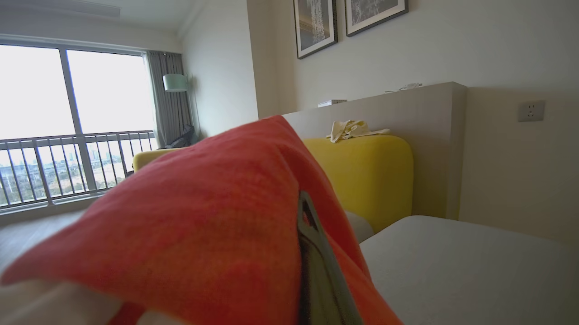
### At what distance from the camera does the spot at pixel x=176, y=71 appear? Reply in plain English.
It's 10.2 ft away.

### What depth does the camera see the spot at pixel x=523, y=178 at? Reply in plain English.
It's 3.1 ft away.

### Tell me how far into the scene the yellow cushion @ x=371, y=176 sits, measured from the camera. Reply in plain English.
About 2.8 ft.

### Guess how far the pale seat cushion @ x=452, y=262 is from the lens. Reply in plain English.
Depth: 1.7 ft.

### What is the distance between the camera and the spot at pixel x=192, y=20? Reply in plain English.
8.7 ft or so.

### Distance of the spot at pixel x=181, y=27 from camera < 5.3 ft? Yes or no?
no

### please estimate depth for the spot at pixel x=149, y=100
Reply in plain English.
Roughly 9.9 ft from the viewpoint.

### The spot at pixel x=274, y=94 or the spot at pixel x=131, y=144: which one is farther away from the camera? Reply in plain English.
That's the spot at pixel x=131, y=144.

